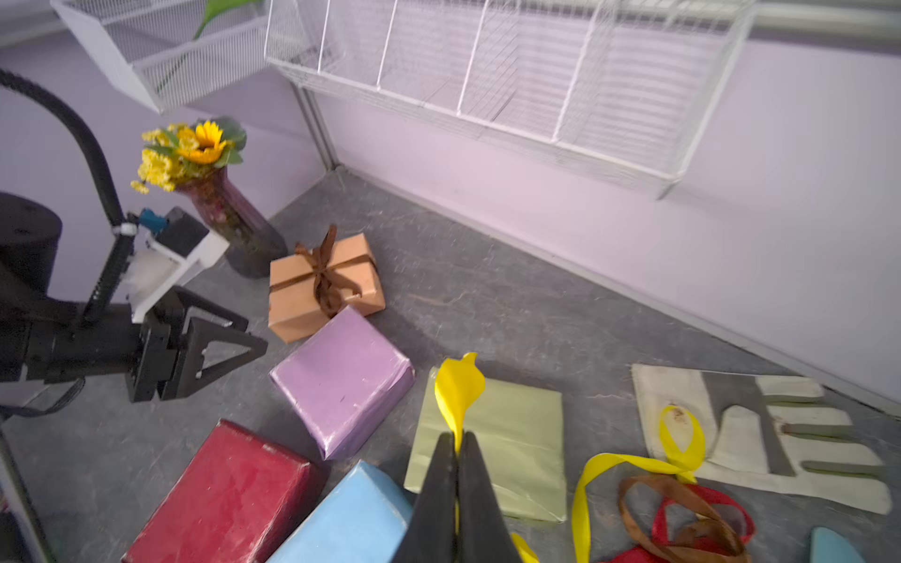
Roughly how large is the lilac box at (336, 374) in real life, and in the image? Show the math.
Physical span ≈ 14.6 cm
Opposite edges: (307, 340), (379, 424)
Span in pixels = √((379 − 307)² + (424 − 340)²) = 111 px
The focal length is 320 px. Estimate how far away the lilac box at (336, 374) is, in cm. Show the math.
Distance = focal length × physical span ÷ span in pixels = 320 × 14.6 ÷ 111 = 42.1 cm
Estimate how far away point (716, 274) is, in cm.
44.6
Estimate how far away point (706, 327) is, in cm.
50.0
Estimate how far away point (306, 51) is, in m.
0.547
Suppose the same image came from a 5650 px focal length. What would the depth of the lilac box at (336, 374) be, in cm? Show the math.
Distance = focal length × physical span ÷ span in pixels = 5650 × 14.6 ÷ 111 = 743.2 cm
